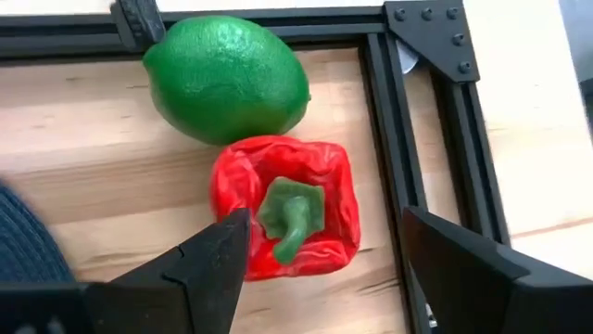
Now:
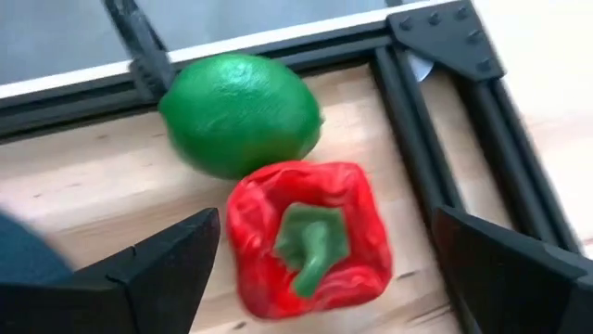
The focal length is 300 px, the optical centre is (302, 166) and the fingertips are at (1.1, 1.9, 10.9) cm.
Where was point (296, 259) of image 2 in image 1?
[277, 228]
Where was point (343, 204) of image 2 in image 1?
[325, 183]
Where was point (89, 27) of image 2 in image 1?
out of view
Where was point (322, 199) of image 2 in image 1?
[307, 176]
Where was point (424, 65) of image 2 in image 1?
[410, 58]
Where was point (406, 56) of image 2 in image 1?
[395, 46]
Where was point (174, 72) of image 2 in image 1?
[162, 24]
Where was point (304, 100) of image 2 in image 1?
[296, 76]
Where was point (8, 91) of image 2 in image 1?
out of view
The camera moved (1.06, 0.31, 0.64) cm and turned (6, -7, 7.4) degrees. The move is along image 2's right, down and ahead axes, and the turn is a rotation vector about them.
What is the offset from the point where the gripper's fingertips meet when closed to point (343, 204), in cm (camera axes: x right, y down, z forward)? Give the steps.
In image 1: (325, 183)
Lens distortion: small
Corrected for the turn = (325, 183) rotated by (-6, 7, -7.4) degrees = (367, 210)
Parallax in x = 367 - 343 = 24 px
Pixels from centre = 367 - 302 = 65 px
Depth = (focal length · move right - pixels from centre · move ahead) / parallax = (300 · 1.06 - 65 · 0.64) / 24 = (318 - 41.6) / 24 = 276.4 / 24 = 11.5 cm
Right of the camera = (x - centre x) · depth / focal length = (343 - 302) · 11.5 / 300 = 1.6 cm
Down from the camera = (y - centre y) · depth / focal length = (204 - 166) · 11.5 / 300 = 1.5 cm
From the fingertips = (right, down, depth) - fingertips = (1.6, 1.5, 11.5) - (1.1, 1.9, 10.9) = (0.5, -0.4, 0.6) cm
Is that point where the fingertips would close? maybe
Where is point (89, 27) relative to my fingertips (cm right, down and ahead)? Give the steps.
In image 1: out of view, so can't triangulate
Estimated depth ≈ 21.6 cm
Right of the camera ≈ -15.6 cm
Down from the camera ≈ -10.2 cm
From the fingertips = (right, down, depth) - fingertips = (-15.6, -10.2, 21.6) - (1.1, 1.9, 10.9) = (-16.7, -12.1, 10.7) cm
Is that point where the fingertips would close? no
